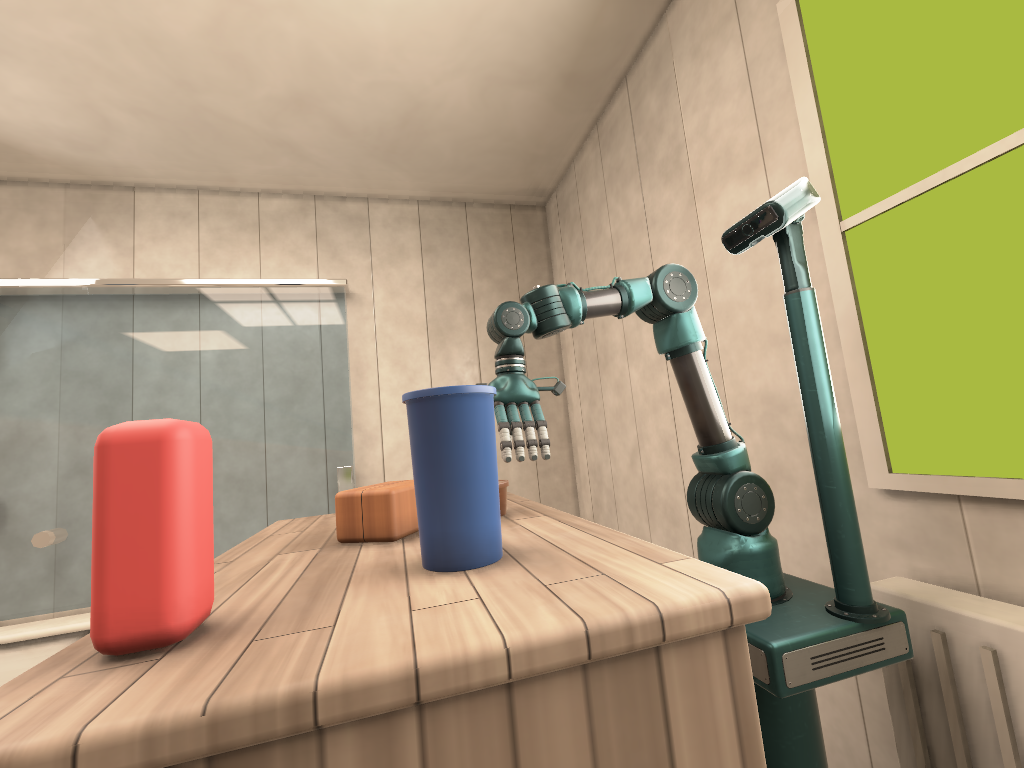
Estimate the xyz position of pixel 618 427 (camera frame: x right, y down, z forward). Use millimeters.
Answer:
(534, 218, 2236)

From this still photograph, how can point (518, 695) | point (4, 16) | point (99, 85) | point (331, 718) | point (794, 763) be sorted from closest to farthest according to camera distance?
1. point (331, 718)
2. point (518, 695)
3. point (794, 763)
4. point (4, 16)
5. point (99, 85)

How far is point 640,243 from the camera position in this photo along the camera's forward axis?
6.388 ft

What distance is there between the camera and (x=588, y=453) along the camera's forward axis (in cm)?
260.0

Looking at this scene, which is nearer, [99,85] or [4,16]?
[4,16]

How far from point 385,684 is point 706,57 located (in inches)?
75.43

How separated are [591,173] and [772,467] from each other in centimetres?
173.3

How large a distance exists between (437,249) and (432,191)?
34.2 cm

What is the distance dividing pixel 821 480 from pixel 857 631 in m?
0.241

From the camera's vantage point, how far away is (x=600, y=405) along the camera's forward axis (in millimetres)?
2414

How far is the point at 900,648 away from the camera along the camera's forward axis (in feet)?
2.435

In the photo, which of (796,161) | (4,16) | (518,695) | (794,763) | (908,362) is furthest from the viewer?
(4,16)

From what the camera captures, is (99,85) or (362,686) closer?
(362,686)

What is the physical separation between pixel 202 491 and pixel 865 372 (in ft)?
4.140

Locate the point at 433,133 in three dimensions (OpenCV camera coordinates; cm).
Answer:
(-39.1, -124.9, 222.5)

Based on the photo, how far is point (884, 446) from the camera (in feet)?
3.282

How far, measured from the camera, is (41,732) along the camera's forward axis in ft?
0.808

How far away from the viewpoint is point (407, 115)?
2.088 meters

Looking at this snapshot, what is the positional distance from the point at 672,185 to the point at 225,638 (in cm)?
186.6

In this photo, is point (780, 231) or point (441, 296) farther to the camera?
point (441, 296)

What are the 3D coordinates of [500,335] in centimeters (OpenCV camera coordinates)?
(-2.2, -9.2, 84.2)

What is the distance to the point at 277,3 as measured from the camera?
1521 millimetres

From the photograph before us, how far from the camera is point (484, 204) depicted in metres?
2.916
